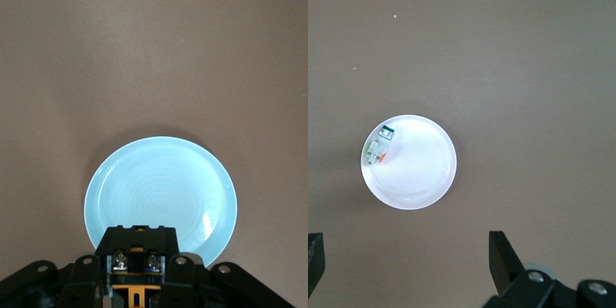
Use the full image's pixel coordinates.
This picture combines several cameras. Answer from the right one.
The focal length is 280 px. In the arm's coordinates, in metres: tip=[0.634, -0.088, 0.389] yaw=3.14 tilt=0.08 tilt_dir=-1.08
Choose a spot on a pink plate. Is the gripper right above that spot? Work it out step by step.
Pink plate: at (412, 164)
Going straight down, the gripper lands at: (425, 156)
Gap right in the image ≈ -0.025 m
Gap up in the image ≈ -0.015 m
Image right, in the arm's axes = (cos(yaw), sin(yaw)) = (cos(3.14), sin(3.14)) = (-1.000, 0.002)
Image up, in the arm's axes = (-sin(yaw), cos(yaw)) = (-0.002, -1.000)
Move = gap right * image right + gap up * image up = -0.025 * (-1.000, 0.002) + (-0.015) * (-0.002, -1.000) = (0.025, 0.015) m
New position = tip + move = (0.634, -0.088) + (0.025, 0.015) = (0.659, -0.073) m
Length of the move = sqrt(0.025^2 + 0.015^2) = 0.029 m
Lined up (within 0.02 m)? 0.029 >= 0.02, so no
